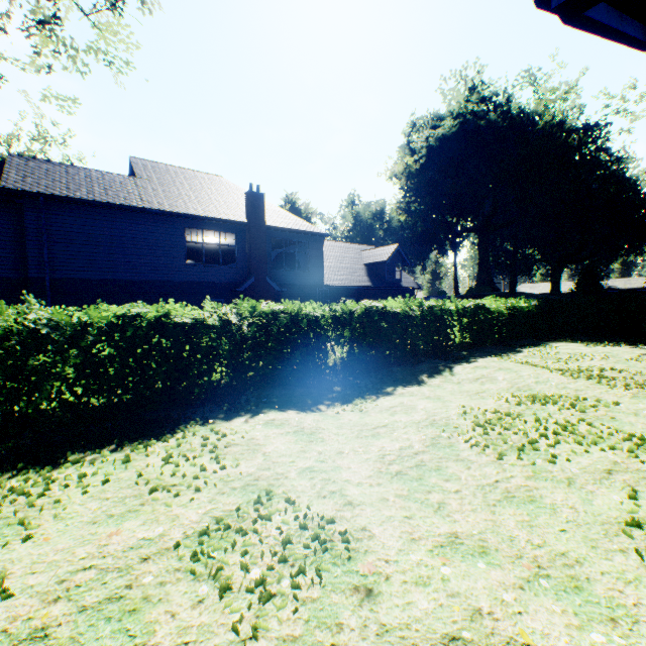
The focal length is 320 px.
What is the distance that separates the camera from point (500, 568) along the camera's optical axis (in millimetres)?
2906

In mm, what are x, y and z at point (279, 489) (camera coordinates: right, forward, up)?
(-549, 4039, -2076)

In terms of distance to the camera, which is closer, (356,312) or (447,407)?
(447,407)

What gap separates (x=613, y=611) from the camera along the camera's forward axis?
8.34 feet

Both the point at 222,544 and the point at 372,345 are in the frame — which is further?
the point at 372,345

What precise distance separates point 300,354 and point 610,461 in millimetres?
6965

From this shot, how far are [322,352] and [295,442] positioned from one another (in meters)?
4.76

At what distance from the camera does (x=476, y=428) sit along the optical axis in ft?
20.5

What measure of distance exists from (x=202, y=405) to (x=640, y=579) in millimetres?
7177

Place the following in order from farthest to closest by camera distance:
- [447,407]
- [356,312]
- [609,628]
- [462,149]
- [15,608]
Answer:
[462,149]
[356,312]
[447,407]
[15,608]
[609,628]

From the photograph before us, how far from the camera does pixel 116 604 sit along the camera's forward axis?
2562 mm

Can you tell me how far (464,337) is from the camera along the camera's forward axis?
1557 cm

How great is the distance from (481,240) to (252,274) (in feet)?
146

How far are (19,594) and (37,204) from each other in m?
15.9

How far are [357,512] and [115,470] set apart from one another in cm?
354

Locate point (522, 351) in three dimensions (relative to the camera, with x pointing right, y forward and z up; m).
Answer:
(8.91, 14.44, -1.29)

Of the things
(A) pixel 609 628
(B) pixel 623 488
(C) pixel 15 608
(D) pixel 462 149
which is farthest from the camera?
(D) pixel 462 149

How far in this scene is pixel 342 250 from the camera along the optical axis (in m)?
28.2

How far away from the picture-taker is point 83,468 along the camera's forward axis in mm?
4750

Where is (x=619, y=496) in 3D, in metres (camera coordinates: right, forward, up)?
(3.73, 4.07, -2.18)

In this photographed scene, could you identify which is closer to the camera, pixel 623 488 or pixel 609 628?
pixel 609 628

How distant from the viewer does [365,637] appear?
2258 mm

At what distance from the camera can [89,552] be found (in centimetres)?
311
